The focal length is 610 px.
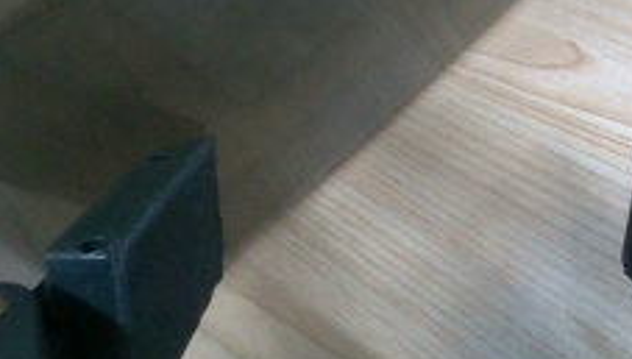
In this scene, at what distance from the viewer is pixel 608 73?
0.490 ft

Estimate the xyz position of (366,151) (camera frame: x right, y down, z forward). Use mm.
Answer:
(13, -7, 149)

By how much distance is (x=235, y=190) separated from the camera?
0.146m

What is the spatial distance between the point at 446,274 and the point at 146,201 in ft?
0.241

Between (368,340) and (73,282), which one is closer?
(73,282)

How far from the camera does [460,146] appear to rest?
14.5 cm

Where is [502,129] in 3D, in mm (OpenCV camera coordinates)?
(46, -12, 146)

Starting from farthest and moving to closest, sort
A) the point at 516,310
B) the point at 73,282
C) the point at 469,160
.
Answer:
the point at 469,160 > the point at 516,310 > the point at 73,282

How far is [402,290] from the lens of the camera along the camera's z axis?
129 millimetres

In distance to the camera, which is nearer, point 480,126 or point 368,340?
point 368,340

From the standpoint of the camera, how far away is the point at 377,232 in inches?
5.38

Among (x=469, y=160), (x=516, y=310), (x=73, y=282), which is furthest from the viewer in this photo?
(x=469, y=160)

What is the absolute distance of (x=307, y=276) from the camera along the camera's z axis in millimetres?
134

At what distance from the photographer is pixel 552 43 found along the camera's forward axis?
0.519ft

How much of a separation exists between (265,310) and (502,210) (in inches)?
2.23

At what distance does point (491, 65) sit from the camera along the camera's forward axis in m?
0.157

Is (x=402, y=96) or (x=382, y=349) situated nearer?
(x=382, y=349)

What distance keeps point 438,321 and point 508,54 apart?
3.03 inches

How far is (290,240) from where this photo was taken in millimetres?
140

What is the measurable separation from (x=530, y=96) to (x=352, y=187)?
0.170ft

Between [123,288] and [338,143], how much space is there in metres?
0.090

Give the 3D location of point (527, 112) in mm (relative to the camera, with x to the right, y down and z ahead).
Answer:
(53, -17, 147)

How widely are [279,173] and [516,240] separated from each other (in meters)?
0.057
